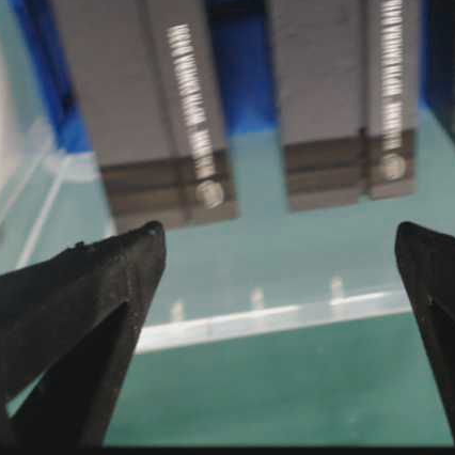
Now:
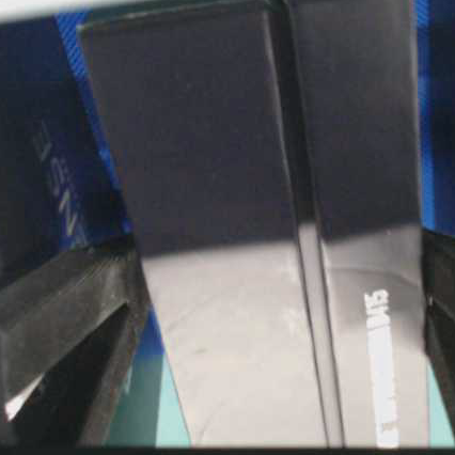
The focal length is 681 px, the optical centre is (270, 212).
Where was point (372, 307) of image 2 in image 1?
[386, 11]
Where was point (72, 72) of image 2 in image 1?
out of view
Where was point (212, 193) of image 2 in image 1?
out of view
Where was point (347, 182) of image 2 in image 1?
out of view
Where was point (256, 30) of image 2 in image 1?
out of view
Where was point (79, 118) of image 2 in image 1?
out of view
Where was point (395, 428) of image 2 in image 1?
[397, 103]
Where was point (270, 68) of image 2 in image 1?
out of view
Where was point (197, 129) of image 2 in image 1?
out of view
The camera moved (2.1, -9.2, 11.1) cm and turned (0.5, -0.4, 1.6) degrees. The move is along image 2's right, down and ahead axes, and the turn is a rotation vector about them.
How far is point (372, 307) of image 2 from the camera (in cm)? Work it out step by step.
Same point in image 1: (386, 11)
Lens distortion: small
Without the rotation = (386, 11) rotated by (-0.5, 0.4, -1.6) degrees = (385, 14)
Parallax in y = 14 - 307 = -293 px
Pixels from centre = 14 - 212 = -198 px
Depth = (focal length × move down - pixels from centre × move ahead) / parallax = (681 × (-9.2) - (-198) × 11.1) / (-293) = (-6265.2 - (-2197.8)) / (-293) = -4067.4 / (-293) = 13.9 cm
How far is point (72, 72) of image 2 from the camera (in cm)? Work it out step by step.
Same point in image 1: out of view, so can't triangulate
Depth by eye ≈ 20.2 cm
